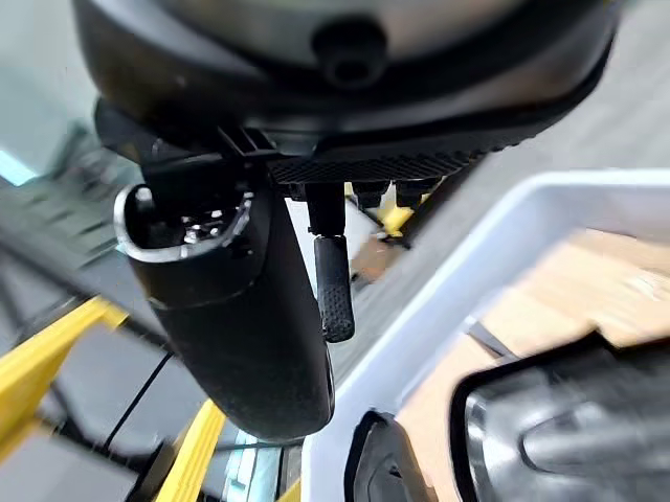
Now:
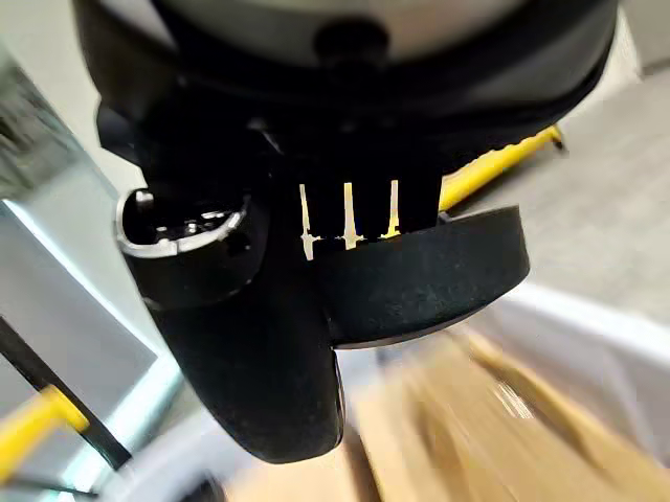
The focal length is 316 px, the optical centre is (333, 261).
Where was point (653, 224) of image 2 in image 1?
out of view
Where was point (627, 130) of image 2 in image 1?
out of view
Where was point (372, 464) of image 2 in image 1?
hidden
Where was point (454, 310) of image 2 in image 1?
moved
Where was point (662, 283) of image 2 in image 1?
out of view
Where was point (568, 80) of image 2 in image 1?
on the gripper
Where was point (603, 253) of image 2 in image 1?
out of view
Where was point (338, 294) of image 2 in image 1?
moved
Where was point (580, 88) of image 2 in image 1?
on the gripper
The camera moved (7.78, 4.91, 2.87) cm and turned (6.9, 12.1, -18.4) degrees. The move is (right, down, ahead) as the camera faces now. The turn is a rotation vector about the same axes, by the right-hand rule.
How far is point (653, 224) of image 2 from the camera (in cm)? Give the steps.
Match in image 1: out of view, so can't triangulate
Depth by eye ~ 87.3 cm
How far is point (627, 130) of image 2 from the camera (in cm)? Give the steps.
Match in image 1: out of view, so can't triangulate
Depth by eye ~ 141.4 cm
